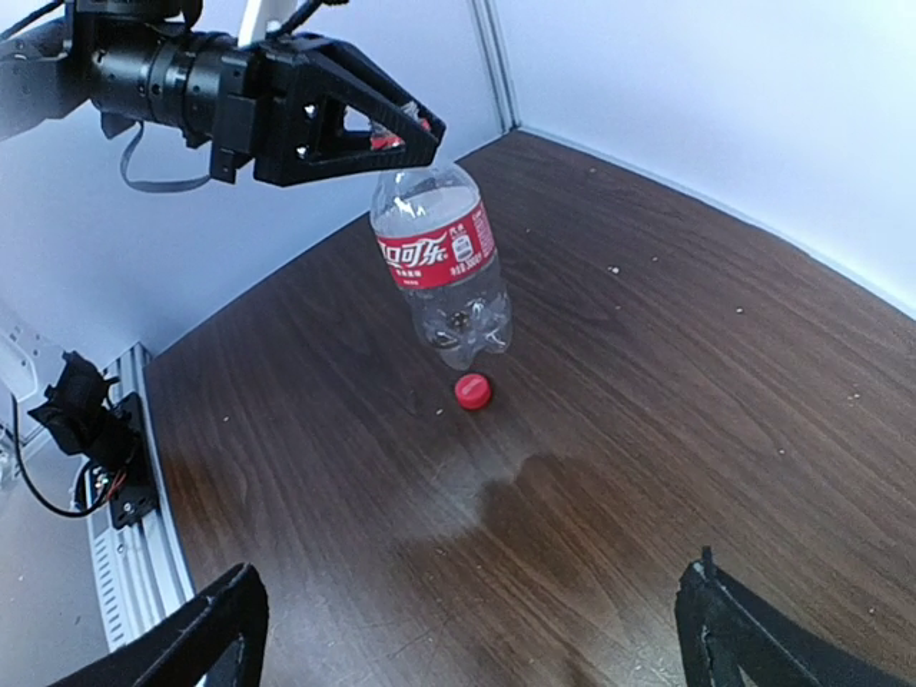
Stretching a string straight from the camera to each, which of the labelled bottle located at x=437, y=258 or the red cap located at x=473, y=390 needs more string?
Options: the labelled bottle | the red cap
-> the red cap
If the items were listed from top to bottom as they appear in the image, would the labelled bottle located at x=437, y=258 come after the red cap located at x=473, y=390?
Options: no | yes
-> no
